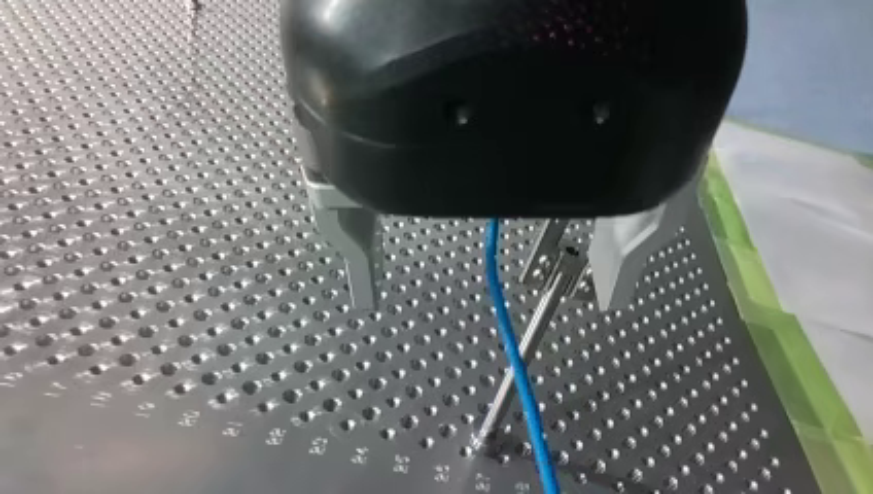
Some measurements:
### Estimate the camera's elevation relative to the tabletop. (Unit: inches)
It's 9.9 inches up.

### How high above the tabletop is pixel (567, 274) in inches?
It's 4.5 inches up.

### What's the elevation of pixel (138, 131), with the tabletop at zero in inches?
It's 0.0 inches up.

